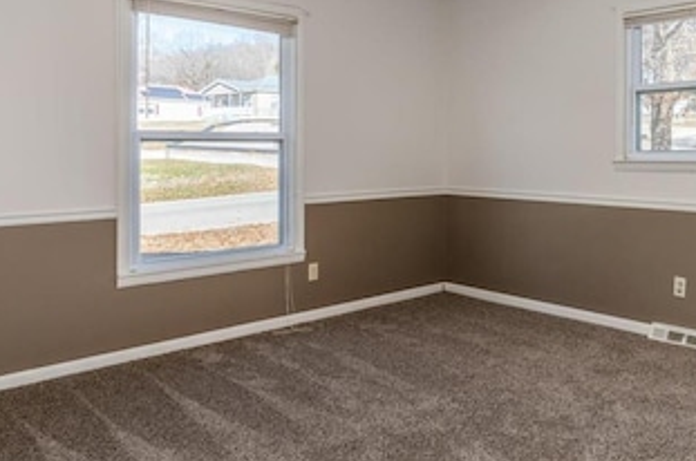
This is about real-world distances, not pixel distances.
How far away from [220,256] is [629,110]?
276 cm

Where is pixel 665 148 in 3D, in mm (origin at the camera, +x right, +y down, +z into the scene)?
(2015, -508, 3884)

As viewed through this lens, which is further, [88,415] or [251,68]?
[251,68]

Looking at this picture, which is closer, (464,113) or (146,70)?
(146,70)

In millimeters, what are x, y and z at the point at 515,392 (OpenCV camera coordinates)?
(825, 776, 3235)

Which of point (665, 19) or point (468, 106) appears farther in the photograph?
point (468, 106)

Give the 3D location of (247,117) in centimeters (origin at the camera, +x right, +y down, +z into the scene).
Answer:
(-61, -75, 442)

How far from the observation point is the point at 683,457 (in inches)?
96.6

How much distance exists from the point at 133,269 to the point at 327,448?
70.8 inches

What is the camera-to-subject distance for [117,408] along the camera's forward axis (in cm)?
341

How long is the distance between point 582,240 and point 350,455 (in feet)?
7.81

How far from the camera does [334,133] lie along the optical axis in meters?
4.74

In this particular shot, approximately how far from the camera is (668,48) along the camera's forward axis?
12.4ft

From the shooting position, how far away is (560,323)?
172 inches

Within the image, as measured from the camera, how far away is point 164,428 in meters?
3.14

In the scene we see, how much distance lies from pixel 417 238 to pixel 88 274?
231cm

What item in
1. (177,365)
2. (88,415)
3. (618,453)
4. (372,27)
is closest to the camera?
(618,453)

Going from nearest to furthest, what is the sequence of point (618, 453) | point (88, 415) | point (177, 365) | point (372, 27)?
point (618, 453) < point (88, 415) < point (177, 365) < point (372, 27)

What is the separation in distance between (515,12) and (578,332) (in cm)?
235

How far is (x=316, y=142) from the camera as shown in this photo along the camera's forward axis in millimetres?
4663

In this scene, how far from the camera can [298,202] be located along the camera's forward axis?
4.62 m

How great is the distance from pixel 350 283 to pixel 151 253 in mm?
1380

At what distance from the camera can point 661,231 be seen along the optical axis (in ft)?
12.7
